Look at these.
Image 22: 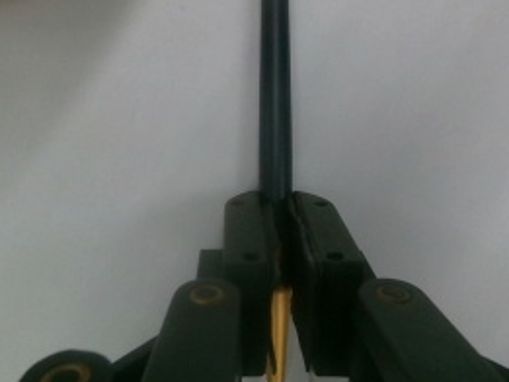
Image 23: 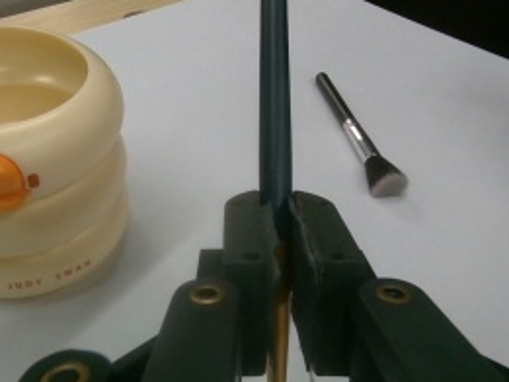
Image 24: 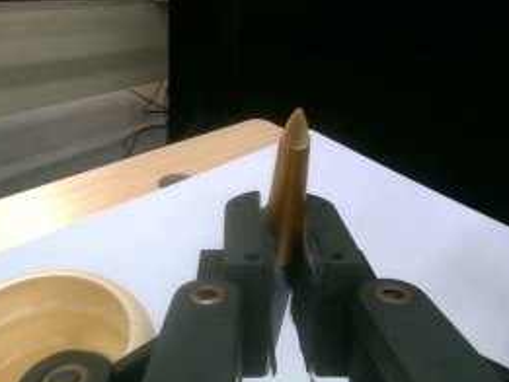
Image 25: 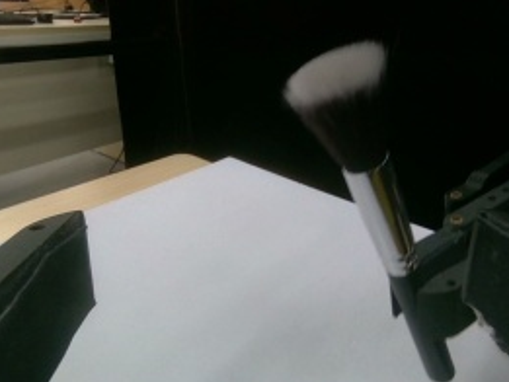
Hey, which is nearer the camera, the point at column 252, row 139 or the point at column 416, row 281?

The point at column 416, row 281

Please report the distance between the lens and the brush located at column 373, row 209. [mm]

135 mm

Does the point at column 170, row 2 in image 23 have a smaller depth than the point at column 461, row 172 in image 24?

Yes

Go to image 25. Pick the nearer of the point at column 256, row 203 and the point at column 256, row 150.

The point at column 256, row 203

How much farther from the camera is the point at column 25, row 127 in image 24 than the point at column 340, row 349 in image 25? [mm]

1342 mm

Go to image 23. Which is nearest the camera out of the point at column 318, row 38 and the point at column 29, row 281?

The point at column 29, row 281

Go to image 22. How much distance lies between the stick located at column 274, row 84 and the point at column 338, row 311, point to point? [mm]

54 mm

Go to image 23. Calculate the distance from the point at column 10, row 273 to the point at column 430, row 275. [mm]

228 mm

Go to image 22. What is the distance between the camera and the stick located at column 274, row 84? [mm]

101 mm

